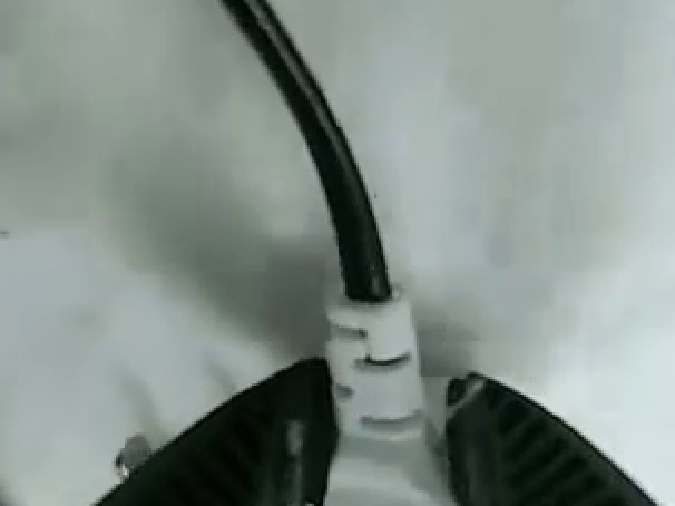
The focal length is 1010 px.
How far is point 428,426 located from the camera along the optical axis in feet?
0.393

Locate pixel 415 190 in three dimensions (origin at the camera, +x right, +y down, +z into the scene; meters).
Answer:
(0.009, -0.007, 0.115)

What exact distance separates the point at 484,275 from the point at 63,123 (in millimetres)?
51

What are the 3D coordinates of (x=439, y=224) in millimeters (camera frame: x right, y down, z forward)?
(12, -3, 116)

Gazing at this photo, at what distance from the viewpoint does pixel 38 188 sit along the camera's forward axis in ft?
0.397

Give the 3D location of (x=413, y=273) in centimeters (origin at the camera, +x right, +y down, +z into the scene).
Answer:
(0.9, 0.2, 12.0)

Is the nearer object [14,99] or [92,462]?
[14,99]

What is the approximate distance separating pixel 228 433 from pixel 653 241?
2.09 inches

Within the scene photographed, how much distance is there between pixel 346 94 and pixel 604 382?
4.9 cm

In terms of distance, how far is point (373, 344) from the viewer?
0.112m

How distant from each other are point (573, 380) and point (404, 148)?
1.48 inches

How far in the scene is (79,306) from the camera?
12.9 centimetres

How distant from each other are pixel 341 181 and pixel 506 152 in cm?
1.9

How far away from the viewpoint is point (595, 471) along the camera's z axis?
106mm

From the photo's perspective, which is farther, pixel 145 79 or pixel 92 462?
pixel 92 462

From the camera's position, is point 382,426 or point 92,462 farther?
point 92,462

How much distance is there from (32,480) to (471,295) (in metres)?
0.069

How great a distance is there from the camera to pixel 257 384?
0.121 m

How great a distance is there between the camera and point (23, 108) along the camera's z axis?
116mm

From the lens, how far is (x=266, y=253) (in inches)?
4.78

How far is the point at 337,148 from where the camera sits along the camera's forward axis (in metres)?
0.107
